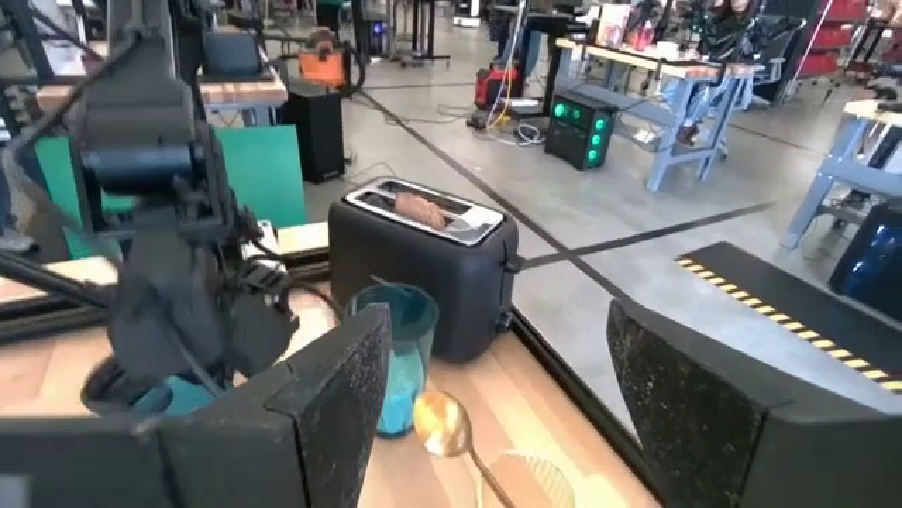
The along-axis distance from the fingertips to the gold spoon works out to 19 centimetres.
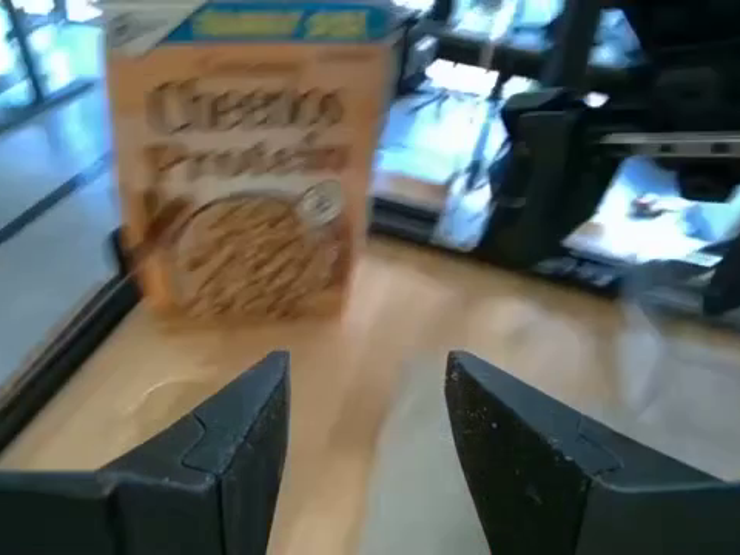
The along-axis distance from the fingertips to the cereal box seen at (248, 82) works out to 30 centimetres.
